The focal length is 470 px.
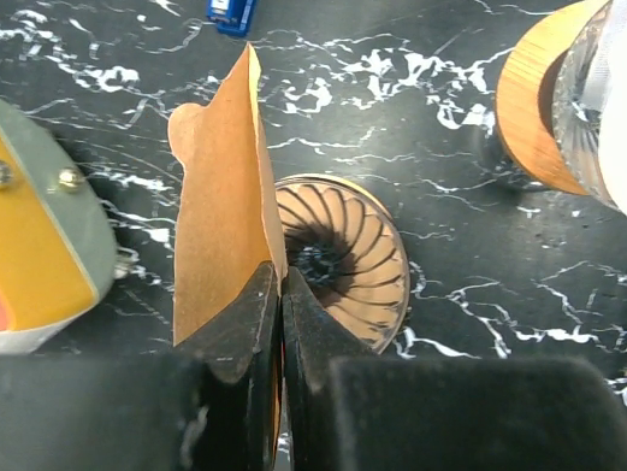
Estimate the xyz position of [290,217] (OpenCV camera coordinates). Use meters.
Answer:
(-0.015, -0.012, 0.313)

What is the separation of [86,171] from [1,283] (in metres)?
0.20

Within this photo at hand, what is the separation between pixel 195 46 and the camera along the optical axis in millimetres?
430

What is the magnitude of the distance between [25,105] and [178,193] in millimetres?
199

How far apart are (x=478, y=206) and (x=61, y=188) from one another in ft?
1.15

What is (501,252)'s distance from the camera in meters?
0.39

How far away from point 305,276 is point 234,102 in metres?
0.18

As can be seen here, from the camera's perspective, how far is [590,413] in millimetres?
33

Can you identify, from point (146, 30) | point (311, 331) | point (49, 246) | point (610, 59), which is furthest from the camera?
point (146, 30)

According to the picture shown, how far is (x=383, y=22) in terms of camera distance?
0.40 metres

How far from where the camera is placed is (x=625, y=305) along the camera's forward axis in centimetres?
37.9

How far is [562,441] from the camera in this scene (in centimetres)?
3.1

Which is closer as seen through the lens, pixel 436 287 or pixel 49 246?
pixel 49 246

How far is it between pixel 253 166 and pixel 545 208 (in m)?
0.31

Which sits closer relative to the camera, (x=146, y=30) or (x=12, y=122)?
(x=12, y=122)

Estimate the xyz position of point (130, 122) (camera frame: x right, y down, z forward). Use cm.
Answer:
(-17.9, -11.0, 44.7)

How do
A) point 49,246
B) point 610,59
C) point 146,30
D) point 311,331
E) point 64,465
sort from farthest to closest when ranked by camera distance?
point 146,30 → point 49,246 → point 610,59 → point 311,331 → point 64,465

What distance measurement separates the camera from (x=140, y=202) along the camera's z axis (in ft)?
1.48

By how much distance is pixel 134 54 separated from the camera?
442 millimetres

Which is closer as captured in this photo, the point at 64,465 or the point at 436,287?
the point at 64,465

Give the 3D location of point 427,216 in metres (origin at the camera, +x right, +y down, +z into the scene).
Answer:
(0.095, -0.016, 0.402)

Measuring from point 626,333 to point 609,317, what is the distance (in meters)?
0.02

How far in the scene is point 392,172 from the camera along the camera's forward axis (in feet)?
1.33
